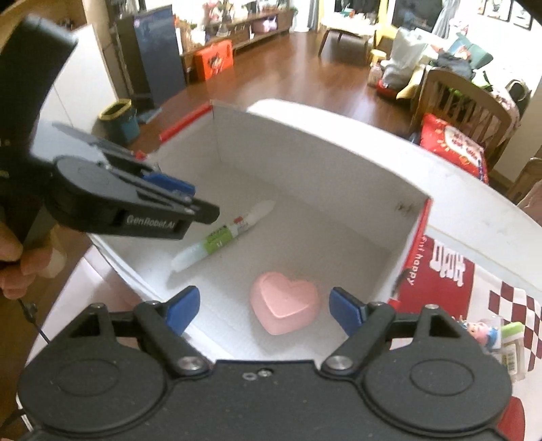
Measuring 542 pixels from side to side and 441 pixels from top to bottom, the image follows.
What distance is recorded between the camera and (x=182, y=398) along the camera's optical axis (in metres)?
0.044

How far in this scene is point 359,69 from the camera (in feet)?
7.553

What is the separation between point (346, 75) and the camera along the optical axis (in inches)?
85.92

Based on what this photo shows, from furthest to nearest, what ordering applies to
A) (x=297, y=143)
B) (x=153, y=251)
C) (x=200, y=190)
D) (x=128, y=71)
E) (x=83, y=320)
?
1. (x=128, y=71)
2. (x=200, y=190)
3. (x=153, y=251)
4. (x=297, y=143)
5. (x=83, y=320)

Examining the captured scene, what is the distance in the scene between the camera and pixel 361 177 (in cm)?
24.0

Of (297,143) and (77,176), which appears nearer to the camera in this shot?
(77,176)

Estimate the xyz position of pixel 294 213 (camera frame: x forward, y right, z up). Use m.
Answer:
(0.317, 0.036, 0.025)

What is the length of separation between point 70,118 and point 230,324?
1.780 m

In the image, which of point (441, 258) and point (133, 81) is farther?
point (133, 81)

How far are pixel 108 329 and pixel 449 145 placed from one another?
1.042 m

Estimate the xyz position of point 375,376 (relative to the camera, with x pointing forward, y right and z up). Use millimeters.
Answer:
(49, 26, -34)

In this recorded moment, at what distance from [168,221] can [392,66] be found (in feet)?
8.036

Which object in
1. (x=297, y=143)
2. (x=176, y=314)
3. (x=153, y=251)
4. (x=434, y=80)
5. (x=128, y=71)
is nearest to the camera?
(x=176, y=314)

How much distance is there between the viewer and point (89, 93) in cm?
121.2

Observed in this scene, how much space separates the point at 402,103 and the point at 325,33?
1337mm

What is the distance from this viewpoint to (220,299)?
0.262 meters

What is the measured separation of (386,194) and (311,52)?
326.5 centimetres

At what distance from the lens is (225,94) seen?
6.268 feet

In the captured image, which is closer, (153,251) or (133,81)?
(153,251)

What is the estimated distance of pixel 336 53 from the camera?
102.31 inches

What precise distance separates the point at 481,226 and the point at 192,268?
44.8 centimetres

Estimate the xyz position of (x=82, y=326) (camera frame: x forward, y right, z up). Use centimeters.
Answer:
(6.7, -6.5, -3.3)

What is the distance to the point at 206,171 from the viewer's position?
13.81 inches
